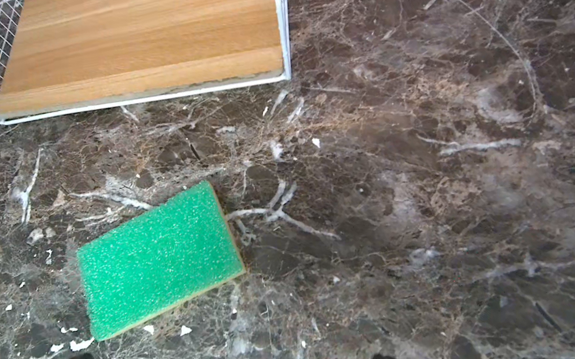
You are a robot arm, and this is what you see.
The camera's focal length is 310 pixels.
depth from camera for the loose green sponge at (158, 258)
About 8.3 inches from the camera.
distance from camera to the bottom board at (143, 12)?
The bottom board at (143, 12) sits about 11.7 inches away.
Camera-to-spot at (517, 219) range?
That's 9.0 inches.
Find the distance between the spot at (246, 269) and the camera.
It's roughly 8.9 inches from the lens.
